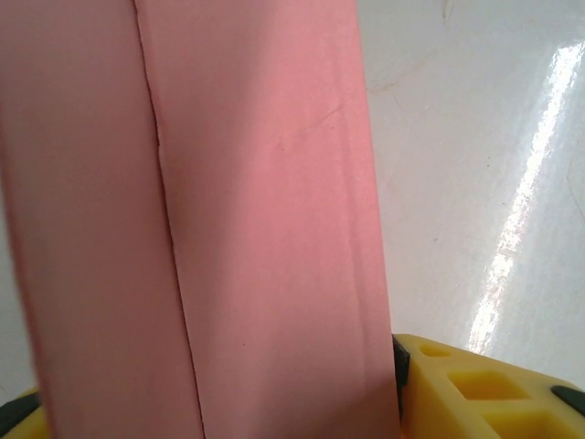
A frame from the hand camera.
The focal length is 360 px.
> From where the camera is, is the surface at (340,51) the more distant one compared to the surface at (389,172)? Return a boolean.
false
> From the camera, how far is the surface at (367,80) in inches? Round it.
Around 6 inches.
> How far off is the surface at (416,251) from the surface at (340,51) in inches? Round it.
Looks like 5 inches.
